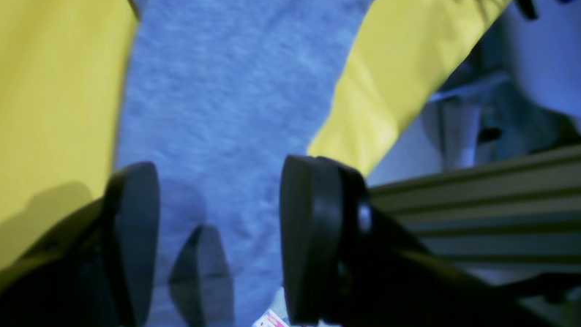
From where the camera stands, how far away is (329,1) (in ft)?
0.836

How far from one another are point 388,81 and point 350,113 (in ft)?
0.162

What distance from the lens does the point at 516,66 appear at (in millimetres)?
1199

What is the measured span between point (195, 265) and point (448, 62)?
10.67 inches

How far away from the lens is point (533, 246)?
0.947 ft

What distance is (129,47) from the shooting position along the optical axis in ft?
0.622

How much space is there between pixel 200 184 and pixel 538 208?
217 mm

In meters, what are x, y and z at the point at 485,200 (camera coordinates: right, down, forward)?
(0.137, 0.028, 0.307)

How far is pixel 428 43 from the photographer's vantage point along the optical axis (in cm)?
33.6

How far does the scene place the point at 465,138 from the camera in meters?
1.689

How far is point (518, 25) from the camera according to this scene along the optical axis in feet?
3.937

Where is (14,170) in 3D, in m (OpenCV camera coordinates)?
(-0.113, 0.002, 0.149)

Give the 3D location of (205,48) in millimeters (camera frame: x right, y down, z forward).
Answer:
(-44, -59, 208)

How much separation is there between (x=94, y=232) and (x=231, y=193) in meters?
0.120

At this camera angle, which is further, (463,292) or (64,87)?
(64,87)

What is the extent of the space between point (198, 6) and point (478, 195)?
0.236m

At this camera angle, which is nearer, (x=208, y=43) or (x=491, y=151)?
(x=208, y=43)

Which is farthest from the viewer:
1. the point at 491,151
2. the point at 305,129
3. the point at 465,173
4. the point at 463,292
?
the point at 491,151

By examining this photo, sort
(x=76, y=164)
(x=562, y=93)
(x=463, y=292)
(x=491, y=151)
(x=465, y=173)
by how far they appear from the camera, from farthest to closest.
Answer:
1. (x=491, y=151)
2. (x=562, y=93)
3. (x=465, y=173)
4. (x=76, y=164)
5. (x=463, y=292)

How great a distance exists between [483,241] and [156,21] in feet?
0.877

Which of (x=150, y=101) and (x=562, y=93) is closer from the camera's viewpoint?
(x=150, y=101)

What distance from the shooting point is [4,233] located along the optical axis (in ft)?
0.463

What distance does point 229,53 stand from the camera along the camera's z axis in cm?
21.4
